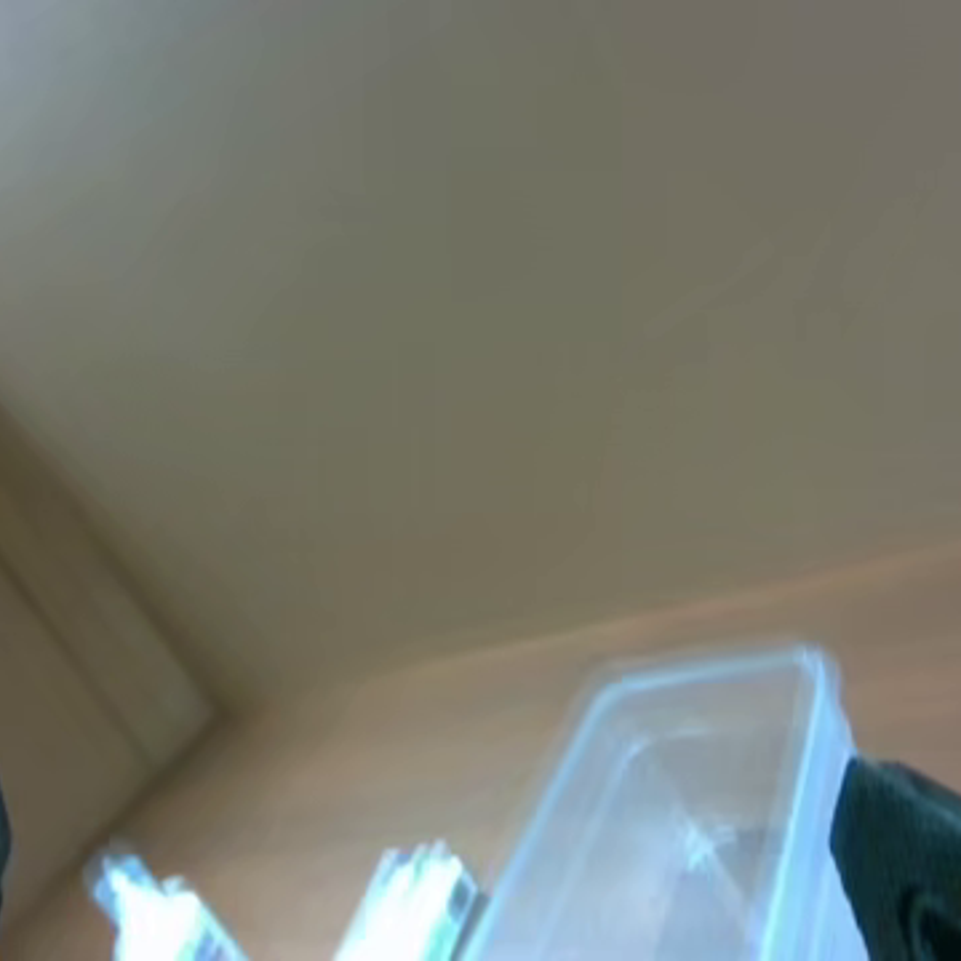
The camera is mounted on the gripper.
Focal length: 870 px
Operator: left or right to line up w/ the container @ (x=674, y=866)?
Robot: Right
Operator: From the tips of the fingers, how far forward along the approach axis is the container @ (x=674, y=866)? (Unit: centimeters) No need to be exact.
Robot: About 26 cm
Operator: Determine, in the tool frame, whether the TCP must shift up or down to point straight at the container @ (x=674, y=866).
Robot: Down
